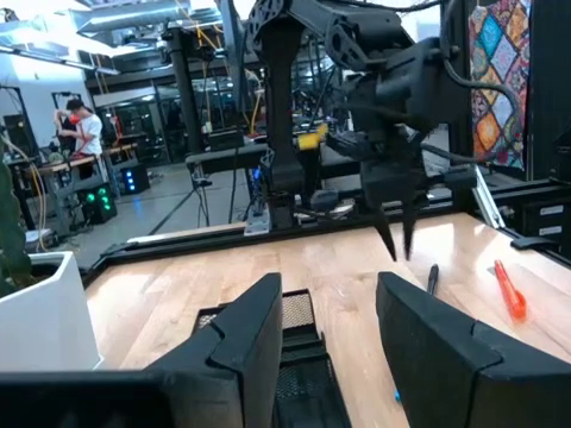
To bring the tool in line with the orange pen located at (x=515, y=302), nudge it right.
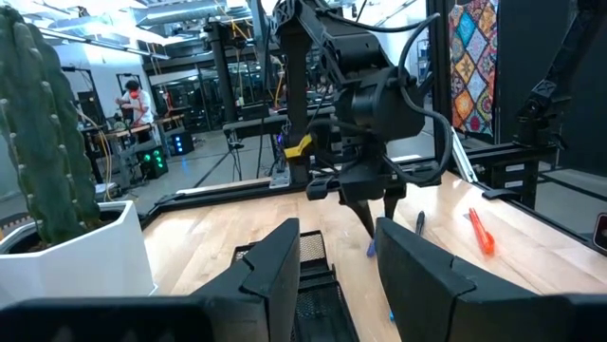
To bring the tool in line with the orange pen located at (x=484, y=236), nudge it right.
